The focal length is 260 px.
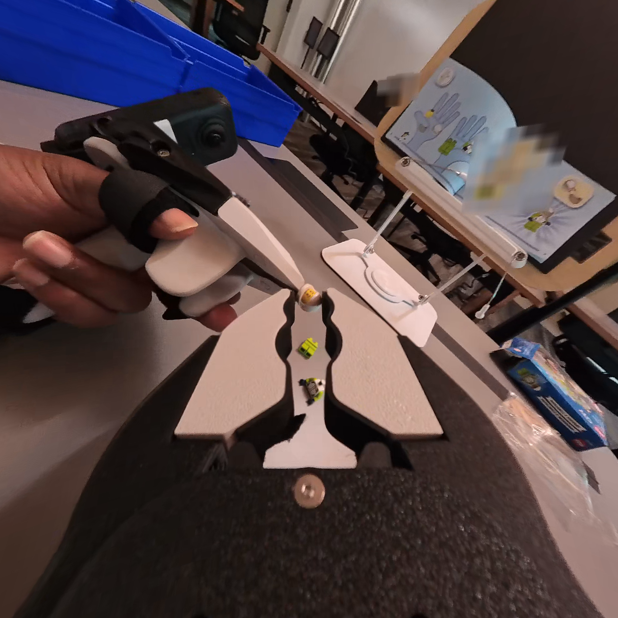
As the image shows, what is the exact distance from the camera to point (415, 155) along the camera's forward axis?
1.151 feet

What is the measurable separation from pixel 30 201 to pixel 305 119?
575.1 centimetres

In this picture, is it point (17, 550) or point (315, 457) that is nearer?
point (17, 550)

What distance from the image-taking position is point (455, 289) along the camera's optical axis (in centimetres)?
158.3

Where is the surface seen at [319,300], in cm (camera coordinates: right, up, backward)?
(0.6, 0.5, -14.0)

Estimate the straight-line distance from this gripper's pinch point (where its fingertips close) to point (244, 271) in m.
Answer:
0.045

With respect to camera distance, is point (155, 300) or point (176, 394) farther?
point (155, 300)

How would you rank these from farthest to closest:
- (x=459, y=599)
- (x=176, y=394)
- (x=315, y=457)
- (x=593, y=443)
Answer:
(x=593, y=443), (x=315, y=457), (x=176, y=394), (x=459, y=599)

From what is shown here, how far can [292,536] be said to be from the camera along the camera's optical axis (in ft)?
0.143

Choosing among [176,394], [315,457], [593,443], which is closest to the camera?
[176,394]

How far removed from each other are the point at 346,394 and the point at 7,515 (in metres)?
0.178

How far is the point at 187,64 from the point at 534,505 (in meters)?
0.621

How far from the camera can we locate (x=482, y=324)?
2649mm

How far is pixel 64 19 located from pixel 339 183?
3218mm

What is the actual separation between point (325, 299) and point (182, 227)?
73 millimetres

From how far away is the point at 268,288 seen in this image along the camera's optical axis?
163 millimetres

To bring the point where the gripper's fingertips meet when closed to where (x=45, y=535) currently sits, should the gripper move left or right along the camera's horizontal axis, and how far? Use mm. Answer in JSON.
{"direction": "left", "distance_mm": 127}

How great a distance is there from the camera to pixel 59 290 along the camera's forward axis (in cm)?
12.3

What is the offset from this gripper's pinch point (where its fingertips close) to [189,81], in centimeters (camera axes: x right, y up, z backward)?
(-20.3, 37.7, -29.6)

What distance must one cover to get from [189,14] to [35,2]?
643.0cm

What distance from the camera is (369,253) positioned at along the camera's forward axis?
49.5 cm

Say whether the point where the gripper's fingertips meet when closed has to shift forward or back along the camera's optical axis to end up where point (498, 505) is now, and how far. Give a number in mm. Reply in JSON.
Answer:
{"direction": "back", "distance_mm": 93}

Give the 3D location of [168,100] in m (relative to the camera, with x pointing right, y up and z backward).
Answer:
(-0.096, 0.143, -0.177)

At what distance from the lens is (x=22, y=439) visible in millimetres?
141

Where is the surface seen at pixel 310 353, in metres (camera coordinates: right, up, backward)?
(0.002, -0.047, -0.274)

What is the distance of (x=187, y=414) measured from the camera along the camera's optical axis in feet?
0.222

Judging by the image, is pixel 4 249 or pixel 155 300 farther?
pixel 155 300
